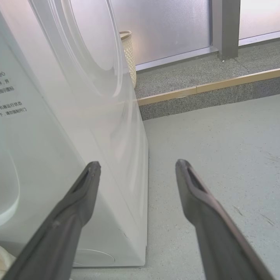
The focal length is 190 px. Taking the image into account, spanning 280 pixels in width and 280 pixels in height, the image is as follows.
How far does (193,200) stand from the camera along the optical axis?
8.1cm

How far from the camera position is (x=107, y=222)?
0.307 m

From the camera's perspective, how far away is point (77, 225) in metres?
0.075

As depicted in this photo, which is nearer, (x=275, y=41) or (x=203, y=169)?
(x=203, y=169)

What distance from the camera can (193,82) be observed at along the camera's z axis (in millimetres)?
913

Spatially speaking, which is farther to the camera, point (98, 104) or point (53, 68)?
point (98, 104)

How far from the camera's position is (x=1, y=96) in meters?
0.171

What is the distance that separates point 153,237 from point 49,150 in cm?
41.0

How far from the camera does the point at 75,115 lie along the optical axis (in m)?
0.224

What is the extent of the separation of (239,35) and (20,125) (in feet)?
3.891

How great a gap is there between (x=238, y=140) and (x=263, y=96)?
1.078ft

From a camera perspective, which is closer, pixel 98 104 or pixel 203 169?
pixel 98 104

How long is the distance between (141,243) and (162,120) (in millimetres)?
608

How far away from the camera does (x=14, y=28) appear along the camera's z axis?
145 millimetres

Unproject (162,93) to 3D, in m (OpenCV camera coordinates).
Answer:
(0.102, -0.219, 0.909)

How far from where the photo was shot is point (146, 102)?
91.3 cm

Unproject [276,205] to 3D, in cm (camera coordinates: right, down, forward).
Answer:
(35.9, 17.2, 50.1)
